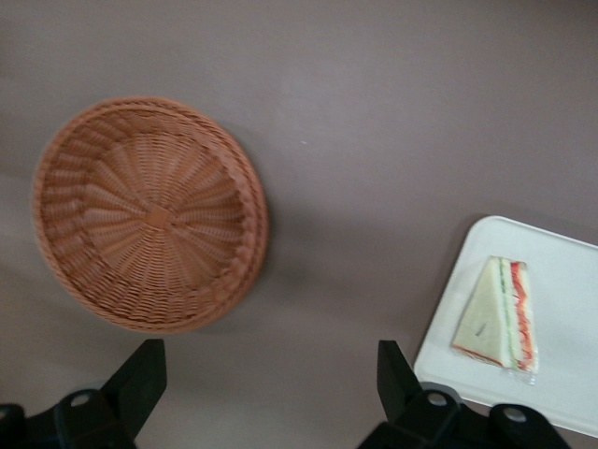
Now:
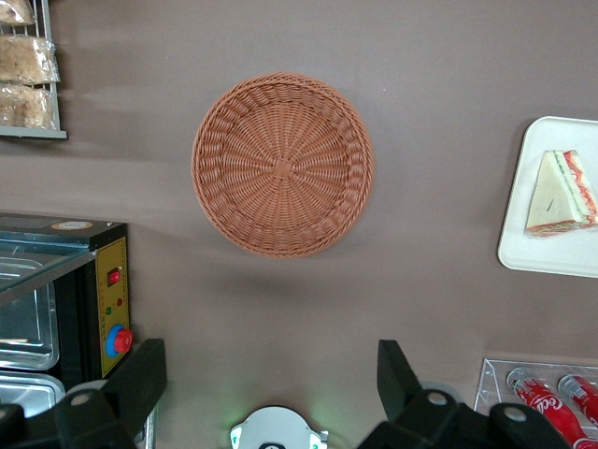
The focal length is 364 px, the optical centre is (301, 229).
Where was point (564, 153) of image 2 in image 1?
[512, 264]
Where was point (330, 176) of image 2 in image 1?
[218, 237]
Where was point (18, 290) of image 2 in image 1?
out of view
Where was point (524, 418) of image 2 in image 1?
on the gripper
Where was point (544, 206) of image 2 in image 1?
[474, 327]
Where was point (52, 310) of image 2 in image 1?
out of view
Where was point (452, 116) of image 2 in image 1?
[384, 192]
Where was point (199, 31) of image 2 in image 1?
[77, 20]
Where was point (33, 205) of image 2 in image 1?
out of view
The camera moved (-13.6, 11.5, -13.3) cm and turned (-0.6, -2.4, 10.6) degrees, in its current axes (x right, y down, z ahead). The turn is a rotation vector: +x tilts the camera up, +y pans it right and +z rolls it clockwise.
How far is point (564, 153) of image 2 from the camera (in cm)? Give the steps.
Match in image 1: (512, 264)
Lens distortion: small
Without the rotation = (512, 264) rotated by (0.6, 2.4, -10.6) degrees = (535, 219)
Shift in y = 219 - 153 = 66 px
Pixels from centre = 219 - 229 = -10 px
Depth = (focal length × move down - pixels from centre × move ahead) / shift = (364 × 11.5 - (-10) × (-13.3)) / 66 = (4186 - 133) / 66 = 4053 / 66 = 61.4 cm
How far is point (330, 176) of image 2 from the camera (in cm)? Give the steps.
Match in image 1: (218, 237)
Lens distortion: small
Without the rotation = (218, 237) rotated by (0.6, 2.4, -10.6) degrees = (236, 247)
Shift in x = 236 - 330 = -94 px
Pixels from centre = 236 - 301 = -65 px
Depth = (focal length × move right - pixels from centre × move ahead) / shift = (364 × (-13.6) - (-65) × (-13.3)) / (-94) = (-4950.4 - 864.5) / (-94) = -5814.9 / (-94) = 61.9 cm
